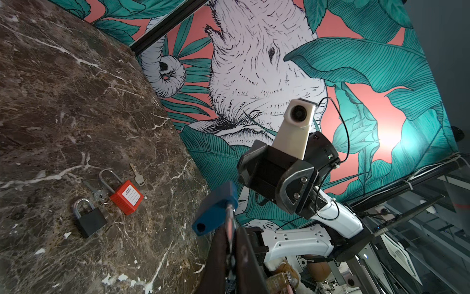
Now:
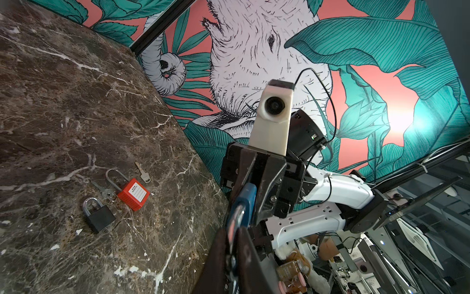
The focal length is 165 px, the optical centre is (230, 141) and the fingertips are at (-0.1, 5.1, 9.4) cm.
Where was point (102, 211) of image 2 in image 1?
[94, 213]
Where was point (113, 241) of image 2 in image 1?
[103, 247]
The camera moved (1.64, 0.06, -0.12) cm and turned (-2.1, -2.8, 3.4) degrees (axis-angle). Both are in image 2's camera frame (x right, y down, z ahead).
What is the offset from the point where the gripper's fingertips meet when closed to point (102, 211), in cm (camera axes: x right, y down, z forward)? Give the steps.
In image 1: (94, 213)
Lens distortion: small, but non-square pixels can throw off triangulation
Depth by eye ≈ 26.1 cm
Right of the camera ≈ -20.1 cm
Down from the camera ≈ 10.3 cm
Offset = (right, down, depth) - fingertips = (-20.1, 10.3, 26.1) - (-0.1, 5.1, 9.4) = (-20.0, 5.2, 16.7) cm
Between the fingers? no
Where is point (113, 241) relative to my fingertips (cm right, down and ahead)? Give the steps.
In image 1: (103, 247)
Lens distortion: small, but non-square pixels can throw off triangulation
Depth by eye ≈ 26.3 cm
Right of the camera ≈ -18.6 cm
Down from the camera ≈ 14.9 cm
Offset = (right, down, depth) - fingertips = (-18.6, 14.9, 26.3) - (-0.1, 5.1, 9.4) = (-18.5, 9.8, 16.9) cm
Between the fingers? no
